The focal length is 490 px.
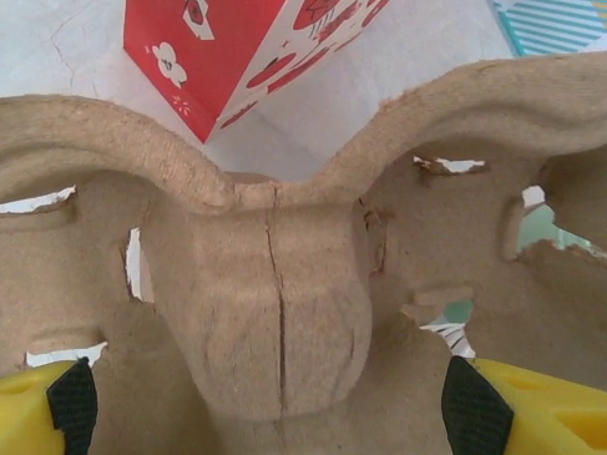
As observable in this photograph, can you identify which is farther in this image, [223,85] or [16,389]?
[223,85]

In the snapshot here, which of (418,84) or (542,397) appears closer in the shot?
(542,397)

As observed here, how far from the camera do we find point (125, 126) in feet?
0.242

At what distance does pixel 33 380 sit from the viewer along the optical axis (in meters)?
0.079

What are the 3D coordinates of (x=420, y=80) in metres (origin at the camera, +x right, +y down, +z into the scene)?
(0.120, -0.152, 0.509)

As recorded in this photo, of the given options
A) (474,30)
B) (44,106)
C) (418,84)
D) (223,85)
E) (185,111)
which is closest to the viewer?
(44,106)

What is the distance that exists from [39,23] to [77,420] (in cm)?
39.1

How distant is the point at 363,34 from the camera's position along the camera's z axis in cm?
49.4

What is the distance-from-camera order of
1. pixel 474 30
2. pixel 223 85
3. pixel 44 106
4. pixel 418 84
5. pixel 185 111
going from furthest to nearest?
1. pixel 474 30
2. pixel 418 84
3. pixel 185 111
4. pixel 223 85
5. pixel 44 106

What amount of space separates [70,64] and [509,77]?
38.1cm

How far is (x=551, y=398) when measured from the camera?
77mm

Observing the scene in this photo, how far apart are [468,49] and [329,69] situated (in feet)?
0.588

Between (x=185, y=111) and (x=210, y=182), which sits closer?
(x=210, y=182)

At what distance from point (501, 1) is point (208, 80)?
1.441ft

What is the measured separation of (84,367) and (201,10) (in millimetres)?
240

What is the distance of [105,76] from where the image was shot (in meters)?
0.383

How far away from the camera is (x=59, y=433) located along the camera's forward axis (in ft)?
0.256

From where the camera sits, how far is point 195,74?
0.330 m

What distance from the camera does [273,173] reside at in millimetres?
421

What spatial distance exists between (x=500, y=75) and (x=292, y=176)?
0.347m

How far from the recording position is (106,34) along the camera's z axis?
390mm

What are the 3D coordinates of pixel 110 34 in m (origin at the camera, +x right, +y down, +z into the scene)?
(-0.163, -0.163, 0.392)

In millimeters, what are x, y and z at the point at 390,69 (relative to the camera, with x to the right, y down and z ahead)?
(88, -161, 496)
